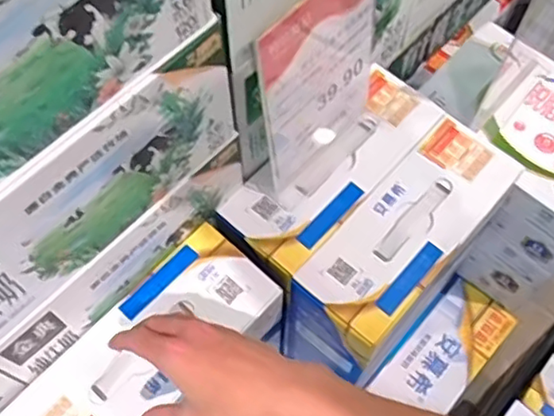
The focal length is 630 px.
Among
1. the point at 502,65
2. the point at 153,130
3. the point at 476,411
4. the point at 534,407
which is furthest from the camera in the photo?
the point at 476,411

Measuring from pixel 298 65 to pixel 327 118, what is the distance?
0.107m

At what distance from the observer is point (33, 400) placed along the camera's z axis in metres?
0.561

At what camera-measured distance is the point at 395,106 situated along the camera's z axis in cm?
70.8

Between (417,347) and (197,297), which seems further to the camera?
(417,347)

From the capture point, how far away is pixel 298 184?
2.137ft

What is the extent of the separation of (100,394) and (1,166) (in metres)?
0.273

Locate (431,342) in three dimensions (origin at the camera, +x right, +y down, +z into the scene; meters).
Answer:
(0.227, 0.197, 0.908)

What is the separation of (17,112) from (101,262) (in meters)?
0.199

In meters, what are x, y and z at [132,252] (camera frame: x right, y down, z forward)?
(-0.128, 0.039, 0.556)

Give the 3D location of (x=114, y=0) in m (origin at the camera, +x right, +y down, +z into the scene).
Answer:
(-0.092, -0.117, 0.360)

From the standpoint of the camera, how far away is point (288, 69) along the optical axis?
521 millimetres

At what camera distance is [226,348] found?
41.9cm

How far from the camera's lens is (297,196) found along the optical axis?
2.130ft

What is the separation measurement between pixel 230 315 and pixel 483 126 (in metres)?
0.378

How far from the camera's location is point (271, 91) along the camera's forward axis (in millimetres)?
520

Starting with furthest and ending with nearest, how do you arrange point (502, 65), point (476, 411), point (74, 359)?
point (476, 411)
point (502, 65)
point (74, 359)

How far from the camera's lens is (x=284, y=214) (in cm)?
64.4

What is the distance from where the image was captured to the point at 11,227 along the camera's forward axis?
0.411 meters

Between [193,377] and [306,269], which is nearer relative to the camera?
[193,377]

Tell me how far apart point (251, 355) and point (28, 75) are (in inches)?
8.58

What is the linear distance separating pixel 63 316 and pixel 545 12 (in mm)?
832

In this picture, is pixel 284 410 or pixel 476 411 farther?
pixel 476 411
